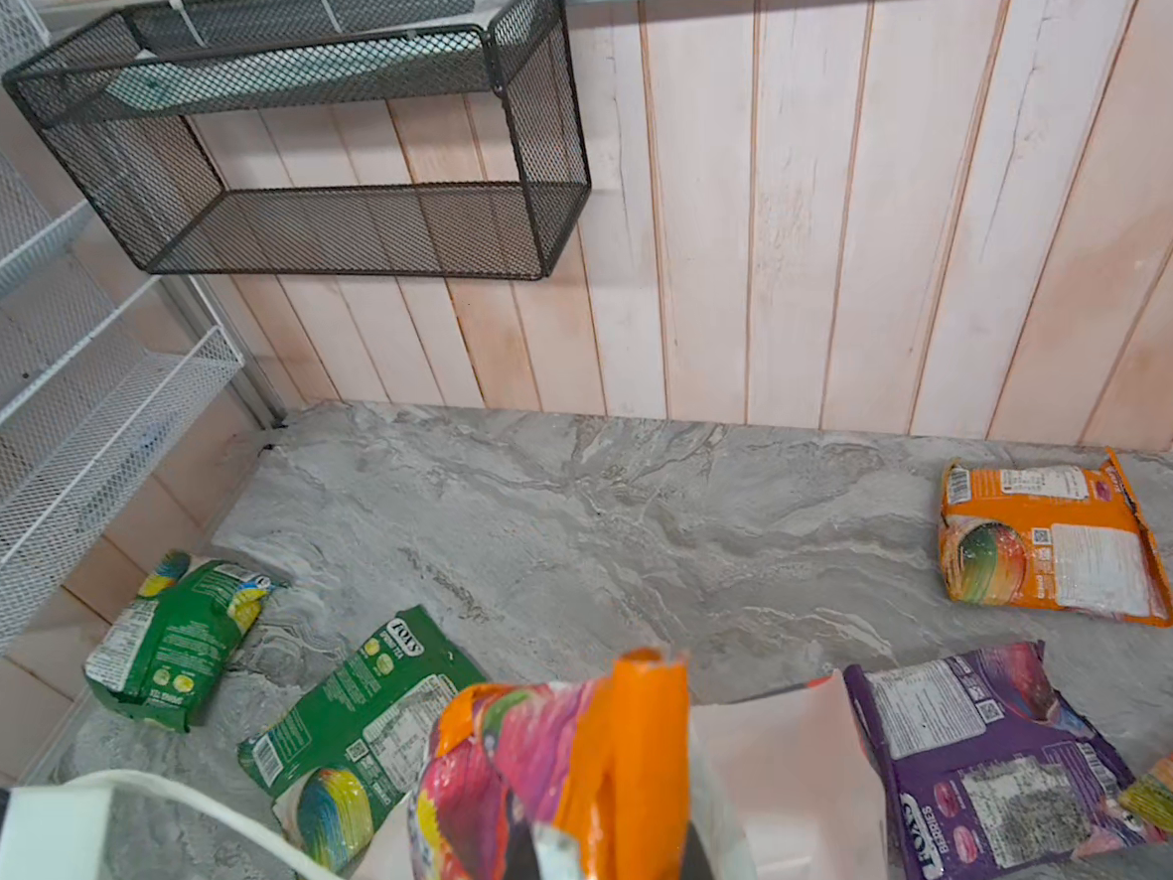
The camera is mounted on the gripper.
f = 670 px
In the frame, the green packet @ (153,669) relative to the orange packet @ (1047,540) is on the left.
To place the purple packet @ (1000,773) at the green packet @ (153,669), the robot would have to move it horizontally to the left in the image.
Sliding the purple packet @ (1000,773) over to the orange packet @ (1047,540) would move it in the image in this vertical direction: up.
